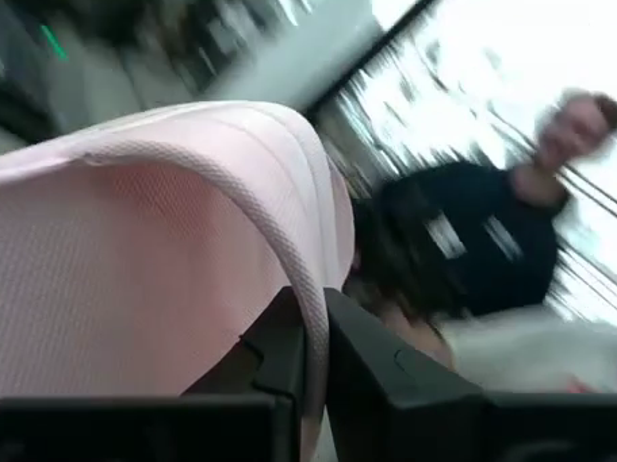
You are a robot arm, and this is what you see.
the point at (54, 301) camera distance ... 4.4 inches
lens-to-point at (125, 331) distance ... 5.0 inches
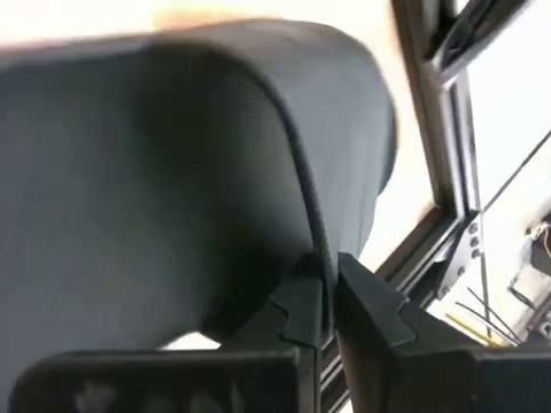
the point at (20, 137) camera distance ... 4.1 inches
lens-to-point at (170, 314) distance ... 5.5 inches
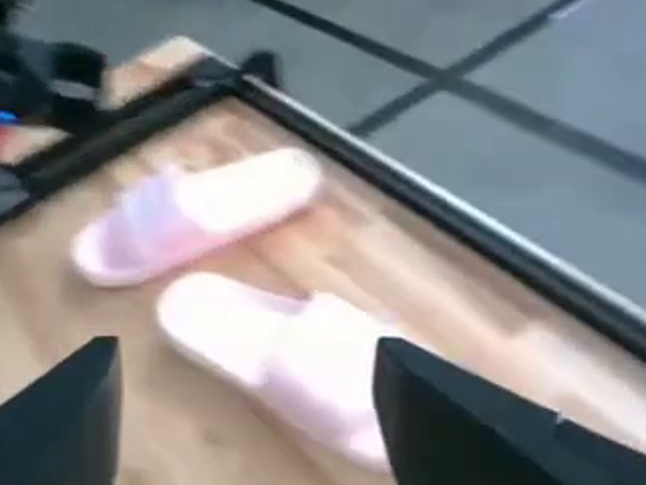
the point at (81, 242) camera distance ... 24.8 inches
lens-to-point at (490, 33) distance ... 102.6 inches
